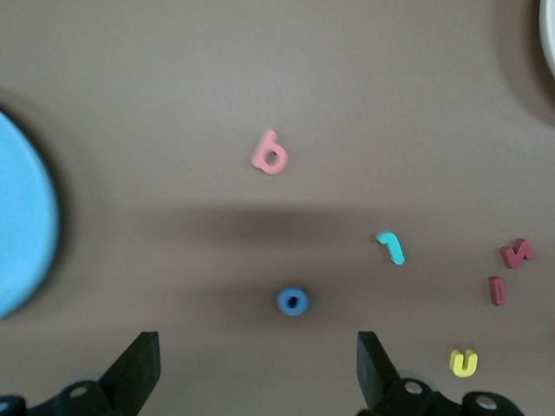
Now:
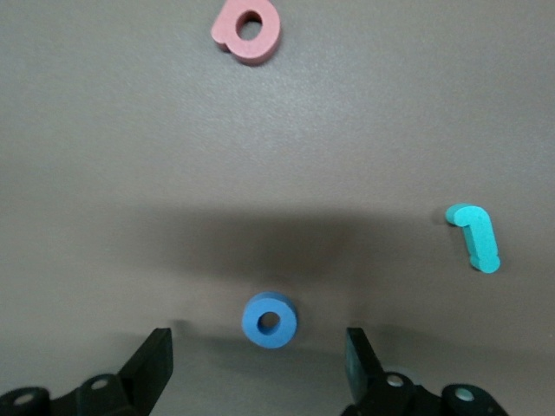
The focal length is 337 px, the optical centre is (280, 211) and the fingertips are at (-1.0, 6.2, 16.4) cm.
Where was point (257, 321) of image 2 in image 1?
[286, 302]
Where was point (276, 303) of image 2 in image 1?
[296, 292]
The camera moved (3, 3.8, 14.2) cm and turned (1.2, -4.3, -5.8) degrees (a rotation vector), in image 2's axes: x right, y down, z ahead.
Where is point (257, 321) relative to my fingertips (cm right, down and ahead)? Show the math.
Match in image 1: (286, 302)
Lens distortion: small
With the camera's turn undone = (286, 302) rotated by (-1.2, 4.3, 5.8) degrees = (302, 311)
Parallax in x = 302 − 257 = 45 px
Pixels from centre = 302 − 280 = 22 px
Depth = (focal length × move right − pixels from centre × move ahead) ÷ parallax = (337 × 3 − 22 × 14.2) ÷ 45 = (1011 − 312.4) ÷ 45 = 698.6 ÷ 45 = 15.5 cm
Right of the camera = (x − centre x) × depth ÷ focal length = (257 − 280) × 15.5 ÷ 337 = -1.1 cm
Down from the camera = (y − centre y) × depth ÷ focal length = (321 − 211) × 15.5 ÷ 337 = 5.1 cm
Offset = (right, down, depth) − fingertips = (-1.1, 5.1, 15.5) − (-1.0, 6.2, 16.4) = (-0.1, -1.1, -0.9) cm
Between the fingers? maybe
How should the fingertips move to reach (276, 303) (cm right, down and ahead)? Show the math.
Match in image 1: (296, 292)
Lens distortion: small
With the camera's turn undone = (296, 292) rotated by (-1.2, 4.3, 5.8) degrees = (313, 302)
Parallax in x = 313 − 276 = 37 px
Pixels from centre = 313 − 280 = 33 px
Depth = (focal length × move right − pixels from centre × move ahead) ÷ parallax = (337 × 3 − 33 × 14.2) ÷ 37 = (1011 − 468.6) ÷ 37 = 542.4 ÷ 37 = 14.7 cm
Right of the camera = (x − centre x) × depth ÷ focal length = (276 − 280) × 14.7 ÷ 337 = -0.2 cm
Down from the camera = (y − centre y) × depth ÷ focal length = (303 − 211) × 14.7 ÷ 337 = 4.0 cm
Offset = (right, down, depth) − fingertips = (-0.2, 4.0, 14.7) − (-1.0, 6.2, 16.4) = (0.8, -2.2, -1.7) cm
Between the fingers? no
